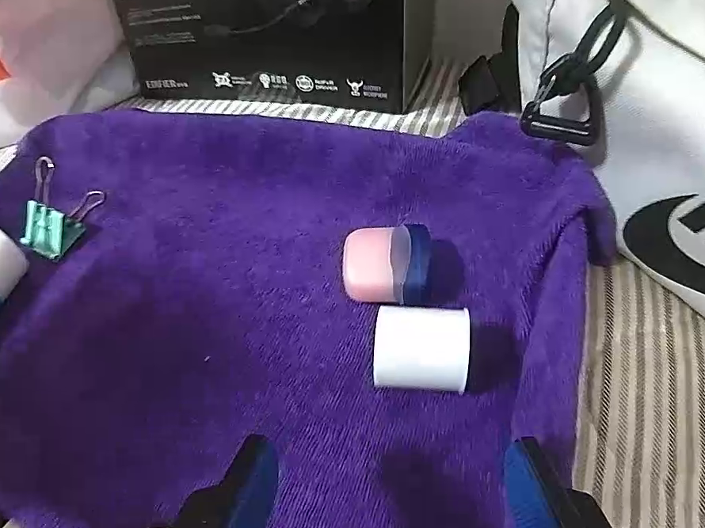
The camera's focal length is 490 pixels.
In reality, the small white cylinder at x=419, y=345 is 1.2 inches wide.
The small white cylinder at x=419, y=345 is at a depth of 6.3 inches.
